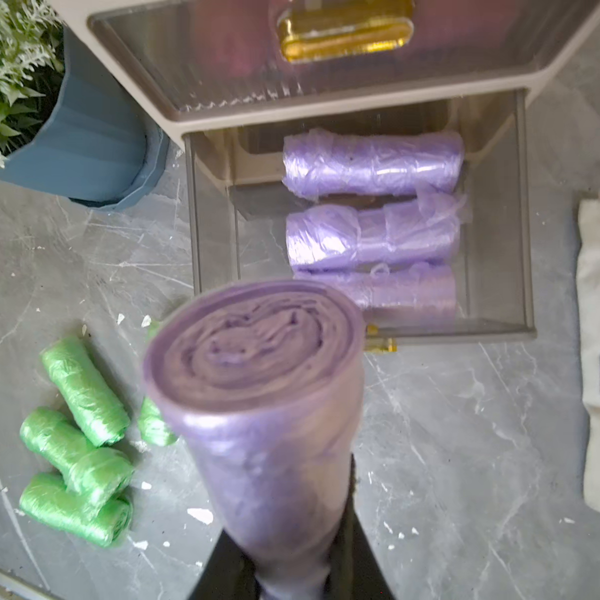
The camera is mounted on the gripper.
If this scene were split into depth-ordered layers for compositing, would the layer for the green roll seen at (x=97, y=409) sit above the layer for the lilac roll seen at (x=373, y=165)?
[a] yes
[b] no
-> b
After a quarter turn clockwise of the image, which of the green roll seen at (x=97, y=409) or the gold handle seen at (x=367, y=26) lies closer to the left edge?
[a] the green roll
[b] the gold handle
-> a
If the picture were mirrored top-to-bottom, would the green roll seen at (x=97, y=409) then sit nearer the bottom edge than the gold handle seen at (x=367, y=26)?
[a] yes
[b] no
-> b
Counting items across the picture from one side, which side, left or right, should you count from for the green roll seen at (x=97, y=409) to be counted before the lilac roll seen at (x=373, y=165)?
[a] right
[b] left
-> b
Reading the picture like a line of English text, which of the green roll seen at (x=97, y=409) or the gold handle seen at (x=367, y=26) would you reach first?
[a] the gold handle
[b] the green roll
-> b
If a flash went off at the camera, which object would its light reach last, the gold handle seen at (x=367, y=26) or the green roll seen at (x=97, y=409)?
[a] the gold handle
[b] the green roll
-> b
